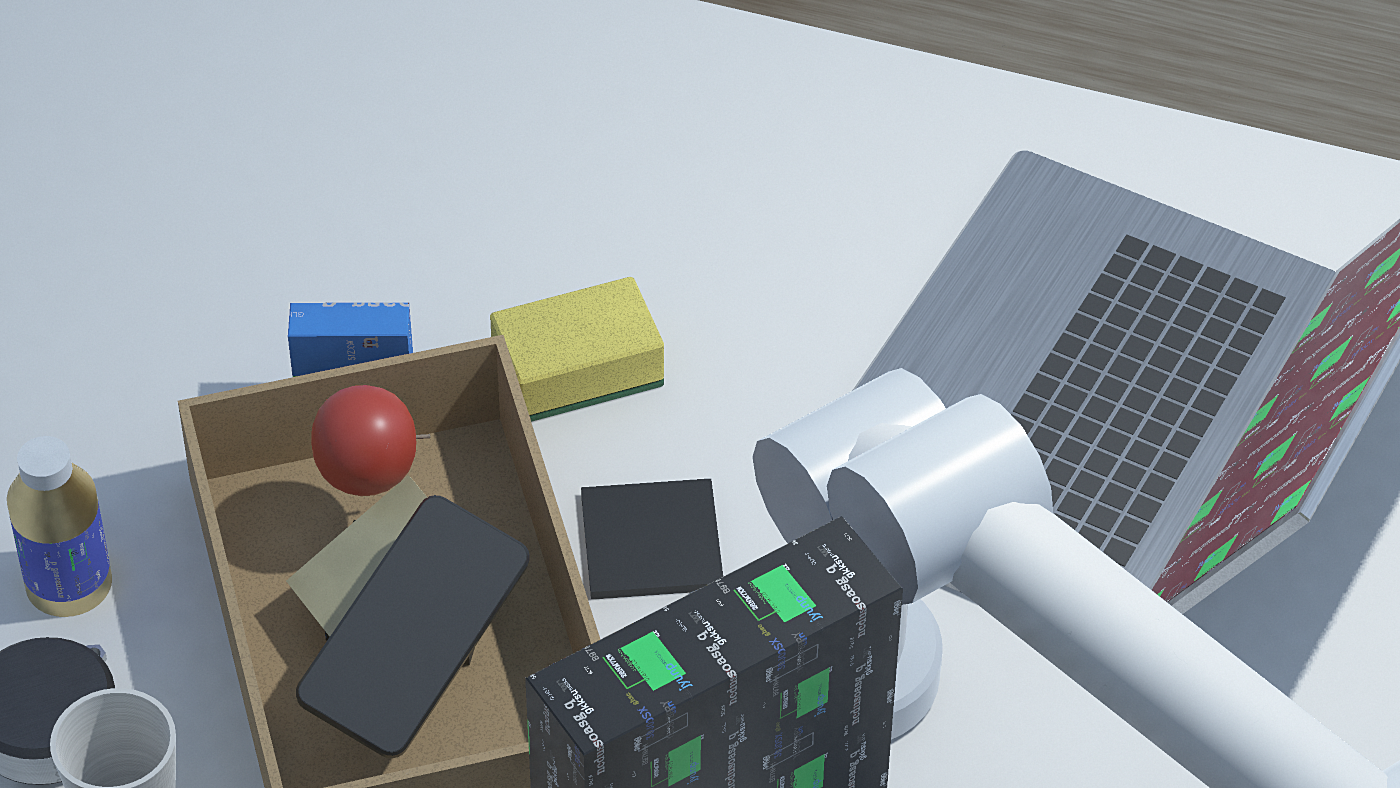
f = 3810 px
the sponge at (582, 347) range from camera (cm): 235
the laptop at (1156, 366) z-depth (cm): 238
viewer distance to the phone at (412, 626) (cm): 217
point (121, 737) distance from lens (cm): 213
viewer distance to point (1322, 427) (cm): 216
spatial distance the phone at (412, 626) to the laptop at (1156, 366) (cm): 52
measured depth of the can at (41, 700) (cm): 218
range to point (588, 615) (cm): 217
